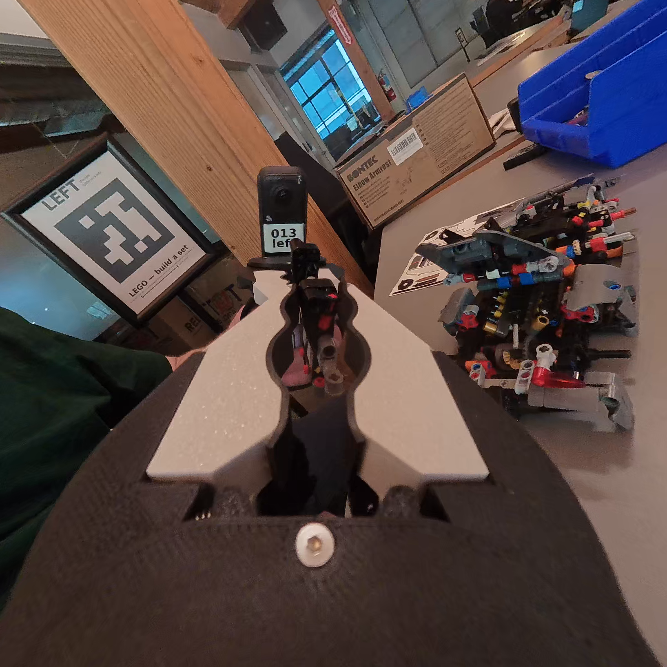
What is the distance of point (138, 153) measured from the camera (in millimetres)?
2556

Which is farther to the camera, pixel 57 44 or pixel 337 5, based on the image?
pixel 337 5

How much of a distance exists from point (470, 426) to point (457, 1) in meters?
7.179

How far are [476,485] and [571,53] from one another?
0.642 metres

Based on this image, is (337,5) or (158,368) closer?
(158,368)

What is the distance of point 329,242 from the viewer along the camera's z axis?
77.1 cm

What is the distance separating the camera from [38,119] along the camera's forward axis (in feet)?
8.553

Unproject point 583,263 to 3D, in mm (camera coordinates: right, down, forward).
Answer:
(202, -58, 274)

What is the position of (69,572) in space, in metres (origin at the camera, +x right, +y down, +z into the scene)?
(-0.040, 0.036, 0.049)

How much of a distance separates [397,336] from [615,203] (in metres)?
0.350

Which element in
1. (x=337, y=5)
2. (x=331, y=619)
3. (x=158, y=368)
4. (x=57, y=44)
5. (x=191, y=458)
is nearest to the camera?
(x=331, y=619)

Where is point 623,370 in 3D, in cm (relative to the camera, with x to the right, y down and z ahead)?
(17.6, 2.2, 21.1)

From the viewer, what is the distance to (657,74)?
30.8 cm

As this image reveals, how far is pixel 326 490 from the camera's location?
278mm

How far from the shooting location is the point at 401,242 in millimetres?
589

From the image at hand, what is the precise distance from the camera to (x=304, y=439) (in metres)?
0.339

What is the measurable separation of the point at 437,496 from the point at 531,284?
9.19 inches

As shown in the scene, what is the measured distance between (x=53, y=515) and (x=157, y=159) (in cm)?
75.4

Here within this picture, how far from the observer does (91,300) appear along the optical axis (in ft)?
7.103

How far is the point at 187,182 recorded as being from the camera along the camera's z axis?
64.8 cm

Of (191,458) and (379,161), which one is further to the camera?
(379,161)

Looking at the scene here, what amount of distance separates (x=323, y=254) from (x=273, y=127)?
474.4 cm

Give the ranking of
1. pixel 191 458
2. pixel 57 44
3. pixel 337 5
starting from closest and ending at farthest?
pixel 191 458 < pixel 57 44 < pixel 337 5
